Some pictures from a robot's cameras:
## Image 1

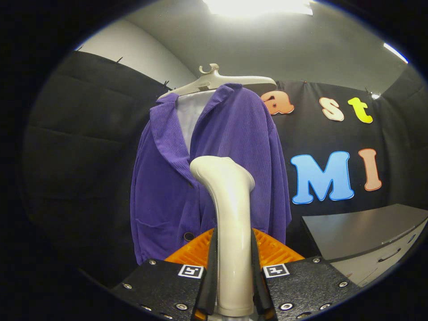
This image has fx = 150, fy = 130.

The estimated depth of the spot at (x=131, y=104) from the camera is 864 mm.
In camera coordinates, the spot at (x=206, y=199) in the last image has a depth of 241 mm.
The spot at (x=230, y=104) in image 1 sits 305 mm from the camera.
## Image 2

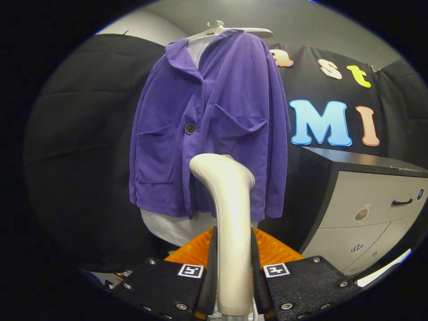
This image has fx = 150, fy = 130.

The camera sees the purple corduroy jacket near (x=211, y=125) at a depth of 249 mm.
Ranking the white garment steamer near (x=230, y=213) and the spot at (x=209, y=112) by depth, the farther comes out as the spot at (x=209, y=112).
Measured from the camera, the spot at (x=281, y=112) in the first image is 837 mm away.
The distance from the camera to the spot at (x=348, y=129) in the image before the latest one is 595 mm.
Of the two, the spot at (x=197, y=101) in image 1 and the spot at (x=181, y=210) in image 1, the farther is the spot at (x=197, y=101) in image 1.
